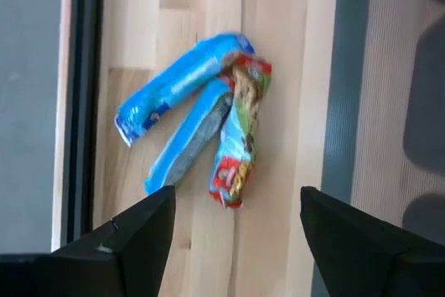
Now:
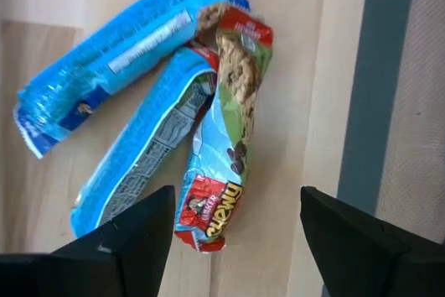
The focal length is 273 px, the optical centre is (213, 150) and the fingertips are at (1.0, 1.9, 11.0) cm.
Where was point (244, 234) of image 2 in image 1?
[256, 200]
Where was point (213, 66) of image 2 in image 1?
[231, 88]
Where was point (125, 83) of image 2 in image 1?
[179, 100]
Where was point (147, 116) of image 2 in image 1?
[192, 119]
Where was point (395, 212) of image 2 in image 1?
[367, 189]
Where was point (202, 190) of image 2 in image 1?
[226, 164]
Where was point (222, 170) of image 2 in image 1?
[238, 151]
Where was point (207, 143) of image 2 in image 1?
[229, 135]
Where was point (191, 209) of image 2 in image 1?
[219, 177]
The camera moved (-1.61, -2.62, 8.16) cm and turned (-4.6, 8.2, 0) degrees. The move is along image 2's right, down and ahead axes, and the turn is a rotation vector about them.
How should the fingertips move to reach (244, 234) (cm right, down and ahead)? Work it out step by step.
In image 1: (256, 200)
Lens distortion: small
With the camera's turn undone = (256, 200) rotated by (4.6, -8.2, 0) degrees = (216, 177)
Parallax in y = 177 - 234 = -57 px
Pixels from centre = 177 - 150 = 27 px
Depth = (focal length × move down - pixels from centre × move ahead) / parallax = (273 × (-2.62) - 27 × 8.16) / (-57) = (-715.26 - 220.32) / (-57) = -935.58 / (-57) = 16.4 cm
Right of the camera = (x - centre x) × depth / focal length = (244 - 213) × 16.4 / 273 = 1.9 cm
Down from the camera = (y - centre y) × depth / focal length = (234 - 150) × 16.4 / 273 = 5.0 cm
From the fingertips = (right, down, depth) - fingertips = (1.9, 5.0, 16.4) - (1.0, 1.9, 11.0) = (0.9, 3.1, 5.4) cm
Between the fingers? no
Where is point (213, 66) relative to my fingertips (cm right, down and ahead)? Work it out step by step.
In image 1: (231, 88)
Lens distortion: small
With the camera's turn undone = (231, 88) rotated by (4.6, -8.2, 0) degrees = (192, 64)
Parallax in x = 192 - 213 = -21 px
Pixels from centre = 192 - 213 = -21 px
Depth = (focal length × move right - pixels from centre × move ahead) / parallax = (273 × (-1.61) - (-21) × 8.16) / (-21) = (-439.53 - (-171.36)) / (-21) = -268.17 / (-21) = 12.8 cm
Right of the camera = (x - centre x) × depth / focal length = (213 - 213) × 12.8 / 273 = 0.0 cm
Down from the camera = (y - centre y) × depth / focal length = (66 - 150) × 12.8 / 273 = -3.9 cm
From the fingertips = (right, down, depth) - fingertips = (0.0, -3.9, 12.8) - (1.0, 1.9, 11.0) = (-1.0, -5.8, 1.8) cm
Between the fingers? no
